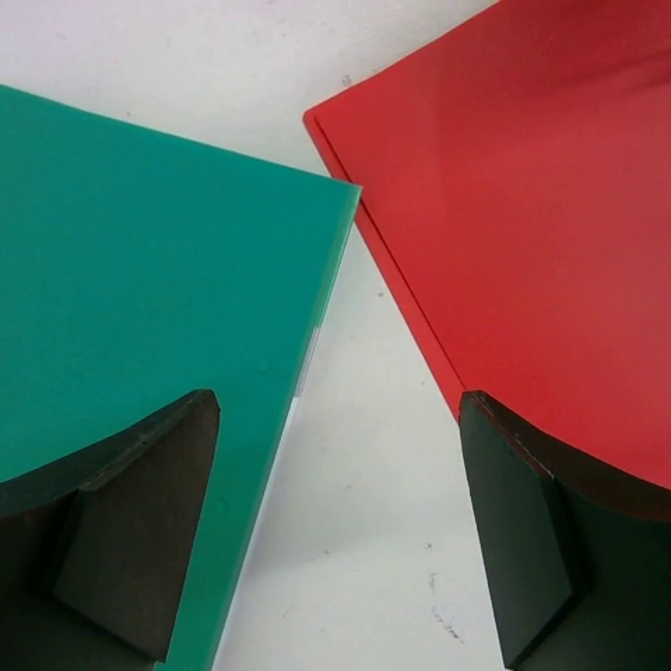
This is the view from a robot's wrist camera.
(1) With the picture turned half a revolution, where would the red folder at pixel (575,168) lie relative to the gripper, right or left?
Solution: left
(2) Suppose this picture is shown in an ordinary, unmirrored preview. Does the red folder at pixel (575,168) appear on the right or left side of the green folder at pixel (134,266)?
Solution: right
